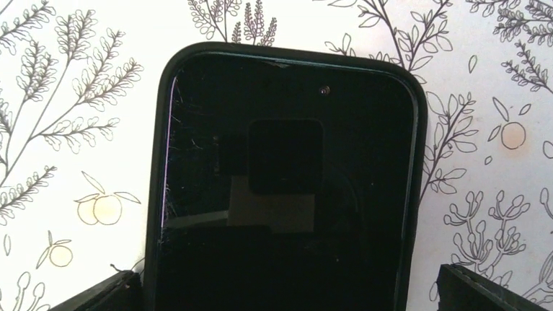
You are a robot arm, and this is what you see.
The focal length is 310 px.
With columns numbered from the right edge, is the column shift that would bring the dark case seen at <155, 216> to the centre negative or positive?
negative

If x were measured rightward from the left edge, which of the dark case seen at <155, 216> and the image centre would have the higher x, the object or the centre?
the centre

